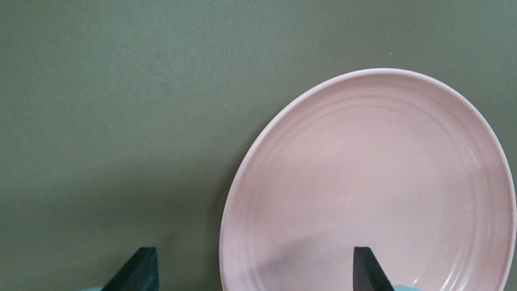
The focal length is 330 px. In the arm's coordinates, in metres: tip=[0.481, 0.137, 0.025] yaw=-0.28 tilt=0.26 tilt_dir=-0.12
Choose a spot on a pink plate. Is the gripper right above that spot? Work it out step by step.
Pink plate: pixel (381, 160)
Spot straight below the gripper: (247, 237)
Offset right in the image ≈ 0.091 m
Offset up in the image ≈ 0.038 m
Image right, in the arm's axes = (cos(yaw), sin(yaw)) = (cos(-0.28), sin(-0.28)) = (0.961, -0.276)
Image up, in the arm's axes = (-sin(yaw), cos(yaw)) = (0.276, 0.961)
Move = offset right × image right + offset up × image up = 0.091 × (0.961, -0.276) + 0.038 × (0.276, 0.961) = (0.098, 0.011) m
Goal = tip + move = (0.481, 0.137) + (0.098, 0.011) = (0.579, 0.148) m
Length of the move = √(0.098² + 0.011²) = 0.099 m
Lined up (within 0.02 m)? 0.099 ≥ 0.02, so no
